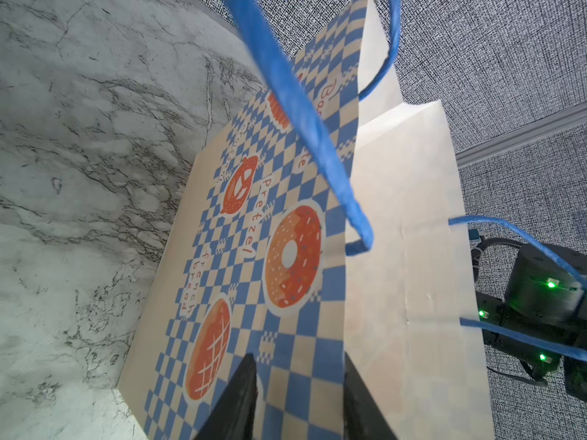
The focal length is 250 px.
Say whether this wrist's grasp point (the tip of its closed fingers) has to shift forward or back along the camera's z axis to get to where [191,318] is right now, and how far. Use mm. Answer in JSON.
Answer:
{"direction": "forward", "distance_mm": 75}

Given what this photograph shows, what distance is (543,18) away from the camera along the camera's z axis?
47.0 cm

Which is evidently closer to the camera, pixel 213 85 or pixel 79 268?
pixel 79 268

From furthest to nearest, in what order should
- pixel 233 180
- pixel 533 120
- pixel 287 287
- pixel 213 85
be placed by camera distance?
pixel 533 120 > pixel 213 85 > pixel 233 180 > pixel 287 287

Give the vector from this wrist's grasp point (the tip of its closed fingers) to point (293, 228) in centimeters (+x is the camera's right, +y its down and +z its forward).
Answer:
(0.1, -4.7, 1.8)

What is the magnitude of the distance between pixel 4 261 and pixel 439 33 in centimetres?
74.5

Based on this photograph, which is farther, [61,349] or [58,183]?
[58,183]

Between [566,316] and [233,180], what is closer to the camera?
[233,180]

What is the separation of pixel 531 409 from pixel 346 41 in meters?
0.909

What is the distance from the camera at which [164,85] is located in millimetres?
334

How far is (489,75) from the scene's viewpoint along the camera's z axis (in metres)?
0.587

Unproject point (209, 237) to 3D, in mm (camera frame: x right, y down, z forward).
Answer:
(-67, 13, 195)

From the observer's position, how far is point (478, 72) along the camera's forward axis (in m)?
0.582

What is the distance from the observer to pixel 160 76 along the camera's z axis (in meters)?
0.332

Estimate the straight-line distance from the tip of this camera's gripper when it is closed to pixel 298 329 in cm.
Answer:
1.5

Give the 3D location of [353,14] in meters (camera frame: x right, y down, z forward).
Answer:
(0.036, -0.115, 0.148)

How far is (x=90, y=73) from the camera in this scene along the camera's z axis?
0.281 m

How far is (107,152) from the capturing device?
0.276 meters

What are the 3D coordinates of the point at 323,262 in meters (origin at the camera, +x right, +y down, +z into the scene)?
(0.011, 0.015, 0.092)

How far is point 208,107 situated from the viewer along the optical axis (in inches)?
14.63

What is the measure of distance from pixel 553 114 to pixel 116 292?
1.026 metres

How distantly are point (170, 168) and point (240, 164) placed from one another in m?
0.169

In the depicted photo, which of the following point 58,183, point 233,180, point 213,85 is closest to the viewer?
point 233,180

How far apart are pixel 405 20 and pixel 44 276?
2.214 ft

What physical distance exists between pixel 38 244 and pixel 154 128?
16.9 centimetres

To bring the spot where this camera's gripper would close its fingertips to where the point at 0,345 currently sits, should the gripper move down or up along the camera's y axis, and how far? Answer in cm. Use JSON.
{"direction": "down", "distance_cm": 4.8}

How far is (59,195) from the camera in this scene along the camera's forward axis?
244mm
